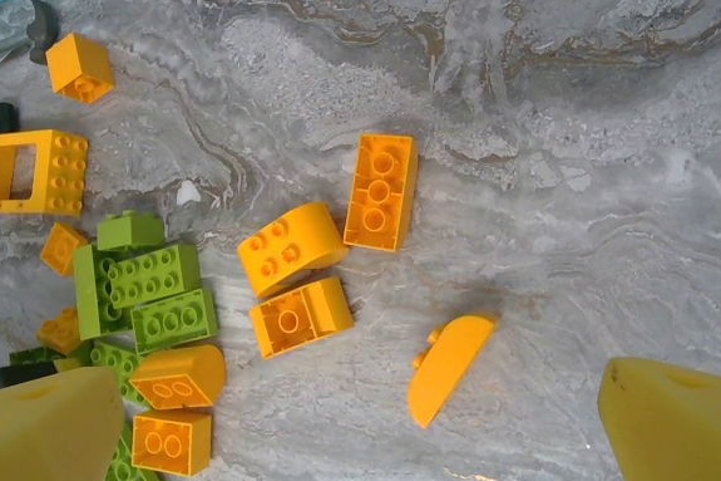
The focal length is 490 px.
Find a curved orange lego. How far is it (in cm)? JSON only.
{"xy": [442, 366], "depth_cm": 24.0}
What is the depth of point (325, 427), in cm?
29.2
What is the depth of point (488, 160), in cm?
27.5
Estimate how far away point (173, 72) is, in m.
0.373
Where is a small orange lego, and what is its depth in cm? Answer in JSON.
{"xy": [62, 243], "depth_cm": 37.8}
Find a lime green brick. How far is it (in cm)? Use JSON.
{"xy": [179, 319], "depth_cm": 33.0}
